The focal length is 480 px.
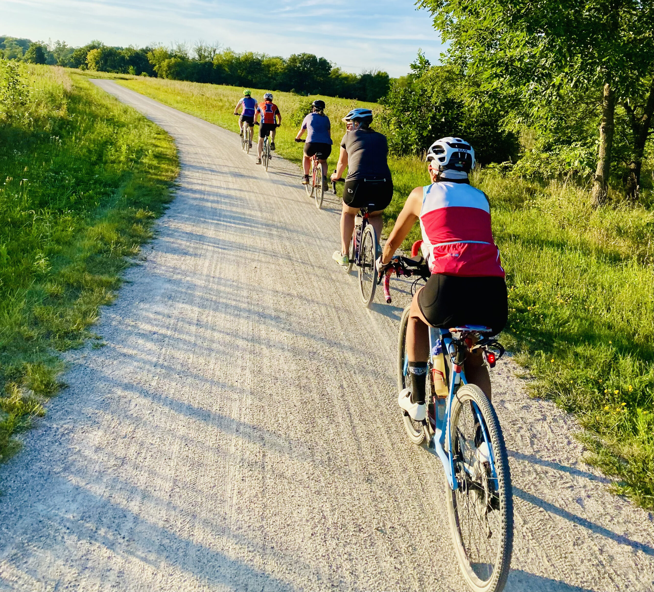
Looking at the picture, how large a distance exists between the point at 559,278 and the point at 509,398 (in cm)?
305

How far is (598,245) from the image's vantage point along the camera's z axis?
8023mm

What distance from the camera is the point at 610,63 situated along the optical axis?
9.14 metres

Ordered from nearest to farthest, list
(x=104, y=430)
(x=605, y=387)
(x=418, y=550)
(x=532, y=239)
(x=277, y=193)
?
(x=418, y=550), (x=104, y=430), (x=605, y=387), (x=532, y=239), (x=277, y=193)

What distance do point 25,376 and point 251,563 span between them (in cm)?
256

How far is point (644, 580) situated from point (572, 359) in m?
2.38

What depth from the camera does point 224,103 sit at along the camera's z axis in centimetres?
3475

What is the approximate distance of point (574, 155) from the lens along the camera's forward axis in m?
12.4

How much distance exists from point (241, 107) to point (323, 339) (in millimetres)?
14059

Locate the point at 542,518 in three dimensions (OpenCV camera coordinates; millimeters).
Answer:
(1368, 1413, 3043)

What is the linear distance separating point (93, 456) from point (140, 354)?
1.41 m

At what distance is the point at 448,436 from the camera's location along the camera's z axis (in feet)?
9.32

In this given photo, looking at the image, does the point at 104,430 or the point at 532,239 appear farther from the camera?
the point at 532,239

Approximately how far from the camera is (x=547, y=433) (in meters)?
3.85

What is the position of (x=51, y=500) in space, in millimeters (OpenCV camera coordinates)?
(-1626, 1205, 2832)

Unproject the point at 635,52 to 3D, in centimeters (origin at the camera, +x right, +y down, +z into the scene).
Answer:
(594, -469, 924)

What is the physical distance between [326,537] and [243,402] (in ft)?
4.80

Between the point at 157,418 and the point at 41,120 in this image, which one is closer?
the point at 157,418

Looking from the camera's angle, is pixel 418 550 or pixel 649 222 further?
pixel 649 222

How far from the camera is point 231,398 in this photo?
3984mm

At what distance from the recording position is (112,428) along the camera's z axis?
3.49 meters

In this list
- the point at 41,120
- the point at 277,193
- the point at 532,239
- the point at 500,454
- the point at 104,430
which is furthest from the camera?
the point at 41,120

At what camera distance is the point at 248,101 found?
54.5ft
